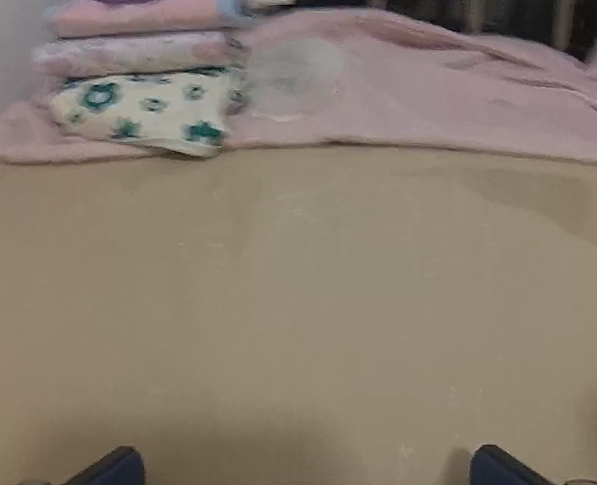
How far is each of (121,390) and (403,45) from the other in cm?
55.4

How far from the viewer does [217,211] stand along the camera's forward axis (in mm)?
305

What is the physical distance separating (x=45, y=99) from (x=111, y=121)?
15.4 cm

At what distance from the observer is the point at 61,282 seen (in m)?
0.246

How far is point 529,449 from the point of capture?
15.5 centimetres

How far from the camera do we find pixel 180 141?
367 mm

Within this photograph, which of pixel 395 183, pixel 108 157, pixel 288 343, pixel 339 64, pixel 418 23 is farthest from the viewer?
pixel 418 23

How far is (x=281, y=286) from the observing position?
23.9 cm

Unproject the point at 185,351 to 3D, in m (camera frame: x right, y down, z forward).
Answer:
(-0.044, 0.042, 0.201)

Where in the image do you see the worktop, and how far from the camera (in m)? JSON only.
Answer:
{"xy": [310, 275], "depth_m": 0.247}

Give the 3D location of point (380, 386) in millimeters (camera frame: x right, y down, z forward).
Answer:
(29, 51, 183)

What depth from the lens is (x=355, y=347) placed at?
0.202m

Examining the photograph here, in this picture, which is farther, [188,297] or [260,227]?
[260,227]

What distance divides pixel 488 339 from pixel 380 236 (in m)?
0.092

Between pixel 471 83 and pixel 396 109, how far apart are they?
146 mm

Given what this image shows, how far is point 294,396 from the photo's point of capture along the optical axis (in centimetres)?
17.9

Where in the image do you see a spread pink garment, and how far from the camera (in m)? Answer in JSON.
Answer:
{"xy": [525, 111], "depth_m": 0.467}

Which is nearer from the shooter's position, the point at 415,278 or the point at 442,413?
the point at 442,413

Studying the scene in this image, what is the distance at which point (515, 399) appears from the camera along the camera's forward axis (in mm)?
175
